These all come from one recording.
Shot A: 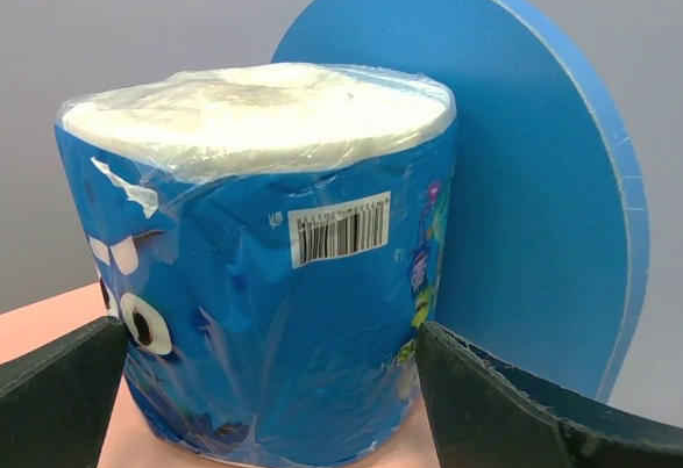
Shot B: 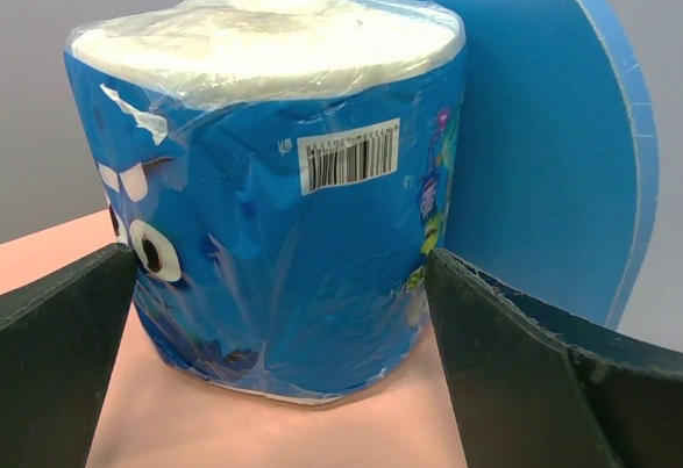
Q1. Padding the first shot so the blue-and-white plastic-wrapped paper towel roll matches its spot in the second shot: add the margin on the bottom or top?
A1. Bottom

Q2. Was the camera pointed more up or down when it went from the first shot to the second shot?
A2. Down

